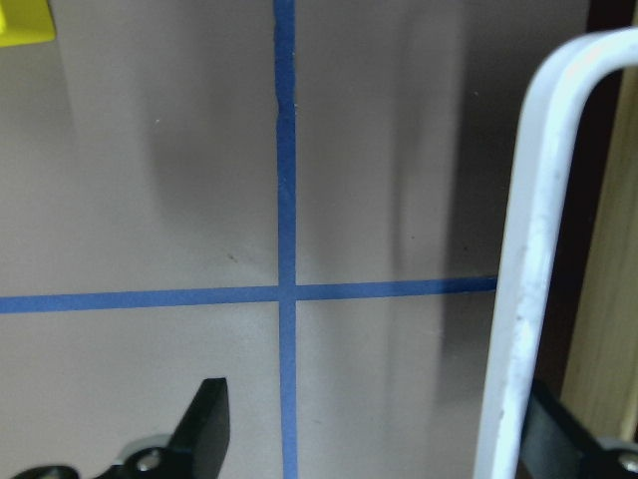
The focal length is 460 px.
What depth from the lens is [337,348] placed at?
0.295m

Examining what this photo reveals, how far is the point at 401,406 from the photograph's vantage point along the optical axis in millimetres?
318

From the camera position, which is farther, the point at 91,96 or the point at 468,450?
the point at 468,450

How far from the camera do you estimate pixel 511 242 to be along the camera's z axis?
13.4cm

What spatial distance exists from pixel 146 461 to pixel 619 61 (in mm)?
154

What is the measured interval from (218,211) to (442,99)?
0.448 ft

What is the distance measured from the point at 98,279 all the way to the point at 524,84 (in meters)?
0.261

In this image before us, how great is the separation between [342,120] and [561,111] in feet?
0.456

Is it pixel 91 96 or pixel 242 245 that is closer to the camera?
pixel 91 96

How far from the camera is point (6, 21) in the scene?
0.186 metres

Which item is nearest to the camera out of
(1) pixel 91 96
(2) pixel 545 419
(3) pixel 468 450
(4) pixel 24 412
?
(2) pixel 545 419

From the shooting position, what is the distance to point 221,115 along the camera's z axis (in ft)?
0.785

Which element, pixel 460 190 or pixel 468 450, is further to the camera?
pixel 468 450

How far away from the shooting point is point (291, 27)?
229 mm

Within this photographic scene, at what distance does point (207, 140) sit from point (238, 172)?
0.075 feet

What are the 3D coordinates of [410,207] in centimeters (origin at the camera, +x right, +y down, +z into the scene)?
(5.2, -2.0, 27.0)

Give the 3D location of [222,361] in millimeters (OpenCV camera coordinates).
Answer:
(-62, 75, 288)

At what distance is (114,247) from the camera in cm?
25.5

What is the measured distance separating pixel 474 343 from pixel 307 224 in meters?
0.141

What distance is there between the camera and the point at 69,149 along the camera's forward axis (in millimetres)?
233

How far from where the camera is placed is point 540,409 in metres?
0.125

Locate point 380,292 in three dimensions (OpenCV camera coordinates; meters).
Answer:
(0.036, 0.032, 0.286)

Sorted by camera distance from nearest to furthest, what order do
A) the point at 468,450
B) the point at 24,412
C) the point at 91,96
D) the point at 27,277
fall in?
the point at 91,96
the point at 27,277
the point at 24,412
the point at 468,450
